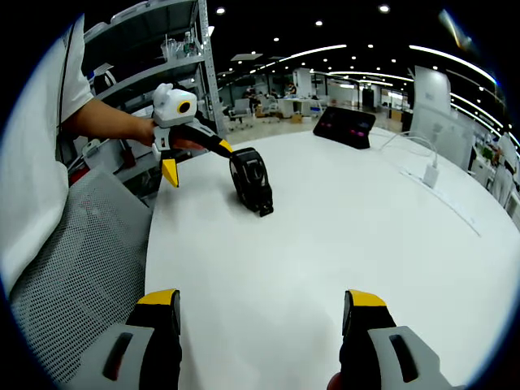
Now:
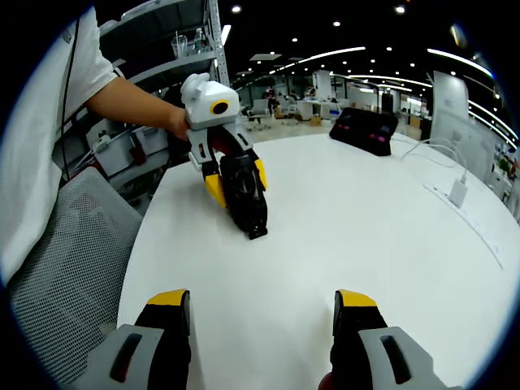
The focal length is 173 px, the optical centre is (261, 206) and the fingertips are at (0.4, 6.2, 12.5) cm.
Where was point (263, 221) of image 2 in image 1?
[270, 202]
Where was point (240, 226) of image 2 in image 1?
[250, 208]
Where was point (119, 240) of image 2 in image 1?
[131, 234]
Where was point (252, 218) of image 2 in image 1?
[260, 200]
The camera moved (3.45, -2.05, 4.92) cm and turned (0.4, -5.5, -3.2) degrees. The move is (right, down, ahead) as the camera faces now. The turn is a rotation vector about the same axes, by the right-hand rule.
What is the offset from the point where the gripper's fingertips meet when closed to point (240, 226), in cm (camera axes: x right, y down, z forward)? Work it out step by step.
Same point in image 1: (250, 208)
Lens distortion: small
With the camera's turn undone = (250, 208) rotated by (-0.4, 5.5, 3.2) degrees = (266, 209)
Disparity in x = 266 - 240 = 26 px
Pixels from centre = 266 - 261 = 5 px
Depth = (focal length · move right - pixels from centre · move ahead) / disparity = (173 · 3.45 - 5 · 4.92) / 26 = (596.85 - 24.6) / 26 = 572.25 / 26 = 22.0 cm
Right of the camera = (x - centre x) · depth / focal length = (240 - 261) · 22.0 / 173 = -2.7 cm
Down from the camera = (y - centre y) · depth / focal length = (226 - 206) · 22.0 / 173 = 2.5 cm
Offset = (right, down, depth) - fingertips = (-2.7, 2.5, 22.0) - (0.4, 6.2, 12.5) = (-3.1, -3.7, 9.5) cm
Between the fingers? no
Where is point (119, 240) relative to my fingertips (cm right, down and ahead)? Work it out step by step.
Same point in image 1: (131, 234)
Lens distortion: too large to triangulate
Depth ≈ 21.3 cm
Right of the camera ≈ -23.8 cm
Down from the camera ≈ 5.8 cm
Offset = (right, down, depth) - fingertips = (-23.8, 5.8, 21.3) - (0.4, 6.2, 12.5) = (-24.2, -0.4, 8.8) cm
Between the fingers? no
